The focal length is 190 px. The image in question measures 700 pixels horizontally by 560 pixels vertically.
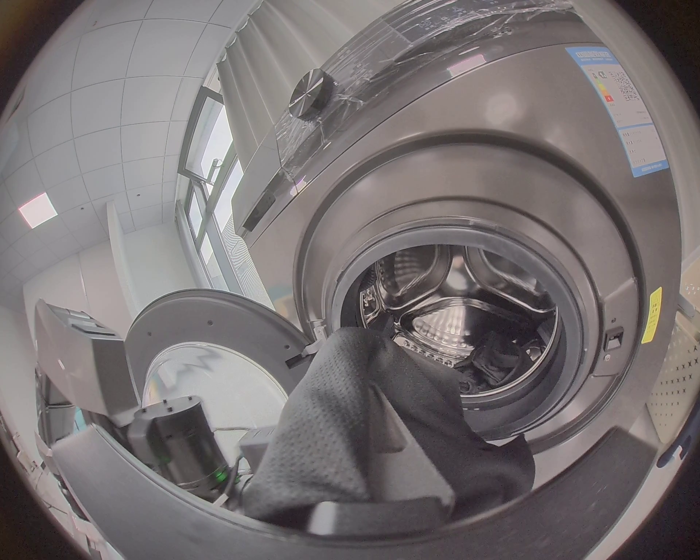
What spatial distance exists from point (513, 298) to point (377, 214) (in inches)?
15.71

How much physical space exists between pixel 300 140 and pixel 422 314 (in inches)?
19.75

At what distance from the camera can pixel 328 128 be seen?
0.507 ft

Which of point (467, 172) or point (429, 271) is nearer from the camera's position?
point (467, 172)

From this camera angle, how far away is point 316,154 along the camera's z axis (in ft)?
0.577

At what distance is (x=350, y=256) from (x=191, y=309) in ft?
0.838

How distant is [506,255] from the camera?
0.393 feet

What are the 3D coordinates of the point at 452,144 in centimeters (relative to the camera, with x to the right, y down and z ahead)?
(7.8, -10.2, 11.4)

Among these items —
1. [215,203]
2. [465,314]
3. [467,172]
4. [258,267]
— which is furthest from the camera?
[215,203]

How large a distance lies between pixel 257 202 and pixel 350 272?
0.185 meters

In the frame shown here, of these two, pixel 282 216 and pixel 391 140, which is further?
pixel 282 216

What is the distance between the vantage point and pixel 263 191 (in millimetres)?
239

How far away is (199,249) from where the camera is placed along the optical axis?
2.711m

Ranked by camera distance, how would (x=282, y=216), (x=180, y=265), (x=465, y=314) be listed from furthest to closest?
(x=180, y=265)
(x=465, y=314)
(x=282, y=216)

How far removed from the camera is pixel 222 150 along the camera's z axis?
4.915 feet

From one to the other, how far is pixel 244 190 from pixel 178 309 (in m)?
0.224

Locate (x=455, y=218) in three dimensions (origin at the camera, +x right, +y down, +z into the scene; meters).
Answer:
(0.085, -0.049, 0.137)

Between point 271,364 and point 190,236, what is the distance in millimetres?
3645

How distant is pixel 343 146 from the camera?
15.7 centimetres

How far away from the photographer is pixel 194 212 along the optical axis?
232.5cm

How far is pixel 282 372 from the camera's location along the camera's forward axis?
10.84 inches

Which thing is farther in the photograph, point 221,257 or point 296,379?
point 221,257

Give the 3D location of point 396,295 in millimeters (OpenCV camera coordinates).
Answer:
(135, 46, 541)
